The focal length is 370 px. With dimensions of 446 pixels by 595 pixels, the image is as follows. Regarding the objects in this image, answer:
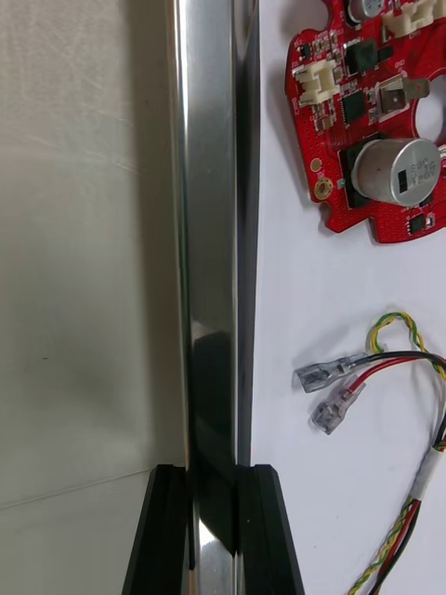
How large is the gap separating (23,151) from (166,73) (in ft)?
0.129

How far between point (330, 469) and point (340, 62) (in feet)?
0.487

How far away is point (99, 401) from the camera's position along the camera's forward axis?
0.107 metres

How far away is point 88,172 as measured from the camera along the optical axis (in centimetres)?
9.0

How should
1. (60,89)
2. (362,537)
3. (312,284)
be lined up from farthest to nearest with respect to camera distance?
(362,537) → (312,284) → (60,89)

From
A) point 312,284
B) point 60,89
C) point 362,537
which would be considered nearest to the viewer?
point 60,89

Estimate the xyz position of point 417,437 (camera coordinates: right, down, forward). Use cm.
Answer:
(8.8, 6.1, 15.8)

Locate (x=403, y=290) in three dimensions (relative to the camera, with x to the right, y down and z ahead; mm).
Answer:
(72, -3, 140)

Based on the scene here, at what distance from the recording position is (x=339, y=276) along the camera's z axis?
0.424 feet

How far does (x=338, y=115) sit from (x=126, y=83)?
63mm

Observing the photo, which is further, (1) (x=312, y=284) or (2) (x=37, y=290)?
(1) (x=312, y=284)

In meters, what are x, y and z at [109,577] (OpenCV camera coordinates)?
(-0.037, 0.097, 0.125)

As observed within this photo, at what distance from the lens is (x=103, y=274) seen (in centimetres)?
9.8

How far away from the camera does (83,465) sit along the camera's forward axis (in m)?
0.110

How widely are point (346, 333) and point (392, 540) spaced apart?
0.114 m

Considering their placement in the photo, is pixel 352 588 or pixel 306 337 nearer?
pixel 306 337

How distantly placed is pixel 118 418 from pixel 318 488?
96 mm

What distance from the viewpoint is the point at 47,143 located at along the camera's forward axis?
0.086 metres

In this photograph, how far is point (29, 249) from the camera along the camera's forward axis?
90 mm

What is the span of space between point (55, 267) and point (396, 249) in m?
0.115

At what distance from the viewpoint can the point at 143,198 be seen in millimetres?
96

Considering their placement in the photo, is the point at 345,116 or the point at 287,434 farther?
the point at 287,434

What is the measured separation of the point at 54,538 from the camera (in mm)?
113
